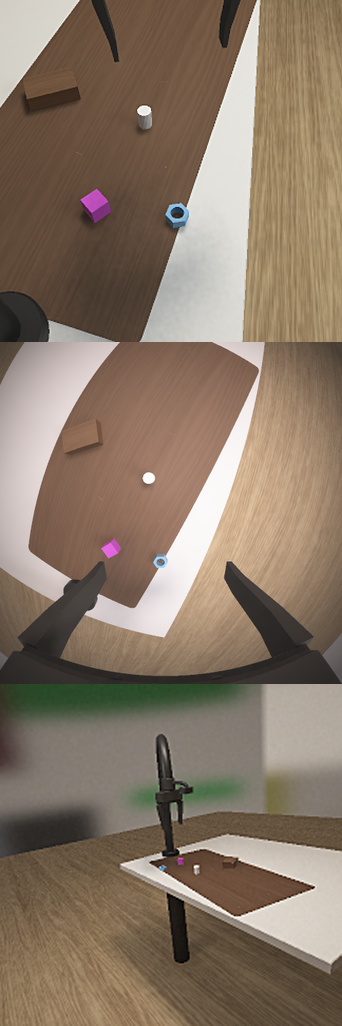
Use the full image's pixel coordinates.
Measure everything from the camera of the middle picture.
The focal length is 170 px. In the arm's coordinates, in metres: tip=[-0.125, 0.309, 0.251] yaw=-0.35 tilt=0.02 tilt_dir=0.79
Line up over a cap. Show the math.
Cap: pixel (149, 478)
Where the gripper would land: (164, 519)
Gap right in the picture ≈ -0.026 m
Gap up in the picture ≈ 0.078 m
Picture right, in the arm's axes = (cos(yaw), sin(yaw)) = (cos(-0.35), sin(-0.35)) = (0.939, -0.343)
Picture up, in the arm's axes = (-sin(yaw), cos(yaw)) = (0.343, 0.939)
Move = gap right × picture right + gap up × picture up = -0.026 × (0.939, -0.343) + 0.078 × (0.343, 0.939) = (0.002, 0.082) m
New position = tip + move = (-0.125, 0.309) + (0.002, 0.082) = (-0.123, 0.391) m
Distance to move = √(0.002² + 0.082²) = 0.082 m
Already lined up (within 0.02 m)? 0.082 ≥ 0.02, so no
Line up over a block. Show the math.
Block: pixel (111, 548)
Where the gripper would land: (164, 519)
Gap right in the picture ≈ -0.102 m
Gap up in the picture ≈ -0.052 m
Picture right, in the arm's axes = (cos(yaw), sin(yaw)) = (cos(-0.35), sin(-0.35)) = (0.939, -0.343)
Picture up, in the arm's axes = (-sin(yaw), cos(yaw)) = (0.343, 0.939)
Move = gap right × picture right + gap up × picture up = -0.102 × (0.939, -0.343) + (-0.052) × (0.343, 0.939) = (-0.114, -0.014) m
New position = tip + move = (-0.125, 0.309) + (-0.114, -0.014) = (-0.239, 0.295) m
Distance to move = √((-0.114)² + (-0.014)²) = 0.115 m
Already lined up (within 0.02 m)? 0.115 ≥ 0.02, so no
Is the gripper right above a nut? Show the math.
Nut: pixel (162, 557)
Where the gripper would land: (164, 519)
Gap right in the picture ≈ -0.005 m
Gap up in the picture ≈ -0.074 m
Picture right, in the arm's axes = (cos(yaw), sin(yaw)) = (cos(-0.35), sin(-0.35)) = (0.939, -0.343)
Picture up, in the arm's axes = (-sin(yaw), cos(yaw)) = (0.343, 0.939)
Move = gap right × picture right + gap up × picture up = -0.005 × (0.939, -0.343) + (-0.074) × (0.343, 0.939) = (-0.030, -0.068) m
New position = tip + move = (-0.125, 0.309) + (-0.030, -0.068) = (-0.155, 0.241) m
Distance to move = √((-0.030)² + (-0.068)²) = 0.074 m
Lined up (within 0.02 m)? 0.074 ≥ 0.02, so no
